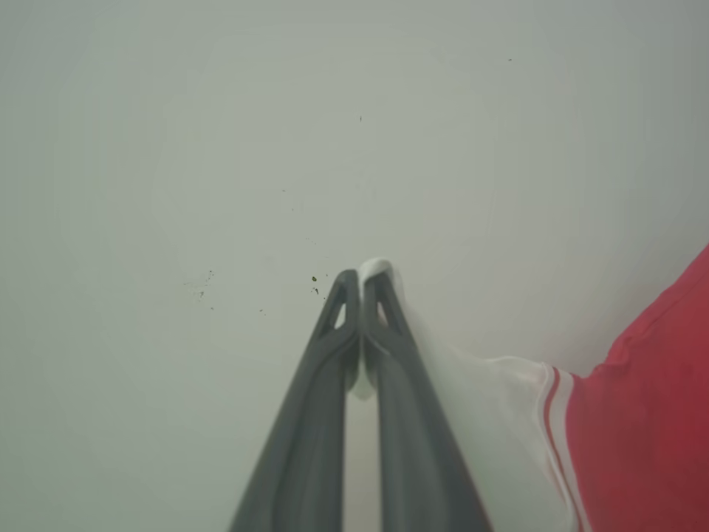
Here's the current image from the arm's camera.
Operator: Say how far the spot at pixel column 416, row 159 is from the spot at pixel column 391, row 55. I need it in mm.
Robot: approx 106 millimetres
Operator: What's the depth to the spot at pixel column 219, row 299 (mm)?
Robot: Approximately 348 millimetres.
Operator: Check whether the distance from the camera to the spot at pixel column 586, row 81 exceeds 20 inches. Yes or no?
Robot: No
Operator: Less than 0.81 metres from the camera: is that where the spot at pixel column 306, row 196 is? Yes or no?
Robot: Yes
